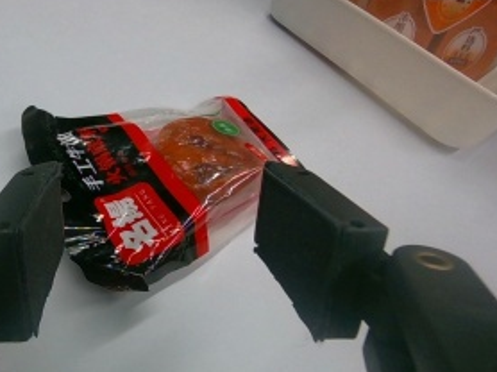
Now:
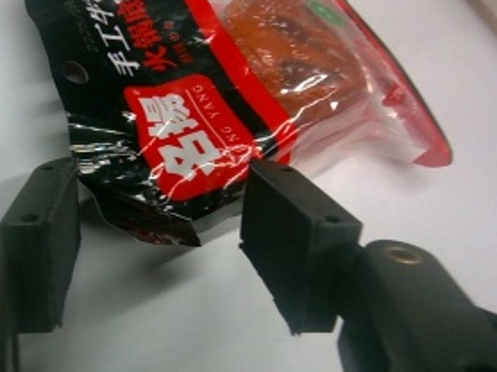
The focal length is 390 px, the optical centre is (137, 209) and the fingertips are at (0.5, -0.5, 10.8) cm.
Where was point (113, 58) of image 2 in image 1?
[86, 180]
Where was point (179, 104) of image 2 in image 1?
[131, 203]
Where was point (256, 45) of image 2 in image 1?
[177, 158]
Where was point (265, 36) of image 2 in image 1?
[183, 151]
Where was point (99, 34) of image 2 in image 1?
[76, 167]
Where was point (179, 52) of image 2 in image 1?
[128, 170]
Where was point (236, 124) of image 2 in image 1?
[167, 211]
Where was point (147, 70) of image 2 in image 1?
[108, 184]
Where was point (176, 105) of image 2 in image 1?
[129, 204]
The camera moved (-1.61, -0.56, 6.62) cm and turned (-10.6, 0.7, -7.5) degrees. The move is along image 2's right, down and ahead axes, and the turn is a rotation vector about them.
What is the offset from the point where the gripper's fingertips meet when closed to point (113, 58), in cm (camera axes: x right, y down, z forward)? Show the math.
Same point in image 1: (86, 180)
Lens distortion: small
Corrected for the turn = (86, 180) rotated by (10.6, -0.7, 7.5) degrees = (89, 99)
Shift in y = 99 - 58 = 41 px
Pixels from centre = 99 - 209 = -110 px
Depth = (focal length * move down - pixels from centre * move ahead) / shift = (390 * (-0.56) - (-110) * 6.62) / 41 = (-218.4 - (-728.2)) / 41 = 509.8 / 41 = 12.4 cm
Right of the camera = (x - centre x) * depth / focal length = (113 - 137) * 12.4 / 390 = -0.8 cm
Down from the camera = (y - centre y) * depth / focal length = (58 - 209) * 12.4 / 390 = -4.8 cm
From the fingertips = (right, down, depth) - fingertips = (-0.8, -4.8, 12.4) - (0.5, -0.5, 10.8) = (-1.3, -4.3, 1.6) cm
Between the fingers? no
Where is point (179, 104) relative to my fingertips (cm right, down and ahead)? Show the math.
Same point in image 1: (131, 203)
Lens distortion: small
Corrected for the turn = (131, 203) rotated by (10.6, -0.7, 7.5) degrees = (132, 129)
Shift in x = 132 - 179 = -47 px
Pixels from centre = 132 - 137 = -5 px
Depth = (focal length * move right - pixels from centre * move ahead) / shift = (390 * (-1.61) - (-5) * 6.62) / (-47) = (-627.9 - (-33.1)) / (-47) = -594.8 / (-47) = 12.7 cm
Right of the camera = (x - centre x) * depth / focal length = (179 - 137) * 12.7 / 390 = 1.4 cm
Down from the camera = (y - centre y) * depth / focal length = (104 - 209) * 12.7 / 390 = -3.4 cm
From the fingertips = (right, down, depth) - fingertips = (1.4, -3.4, 12.7) - (0.5, -0.5, 10.8) = (0.9, -2.9, 1.9) cm
Between the fingers? no
